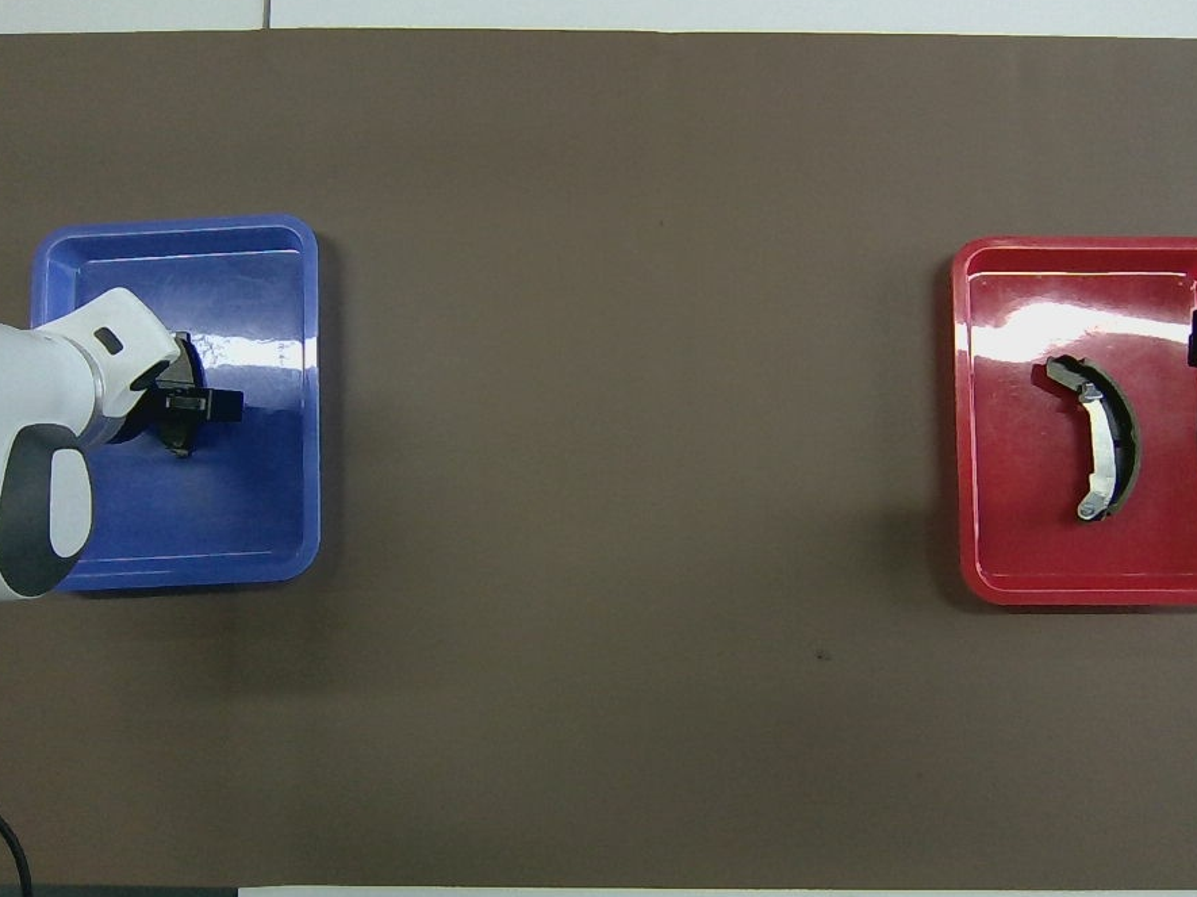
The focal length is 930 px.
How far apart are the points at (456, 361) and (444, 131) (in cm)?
22.4
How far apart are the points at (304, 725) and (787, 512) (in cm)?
47.4
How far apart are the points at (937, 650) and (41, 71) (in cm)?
101.6
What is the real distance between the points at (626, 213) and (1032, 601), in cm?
51.0
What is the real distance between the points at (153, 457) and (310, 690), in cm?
25.8
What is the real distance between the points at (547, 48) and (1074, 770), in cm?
82.3
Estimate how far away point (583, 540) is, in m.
0.847
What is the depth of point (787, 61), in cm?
89.3
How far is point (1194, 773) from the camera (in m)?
0.817
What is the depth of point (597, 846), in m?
0.814
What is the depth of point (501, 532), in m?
0.848
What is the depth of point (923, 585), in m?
0.842
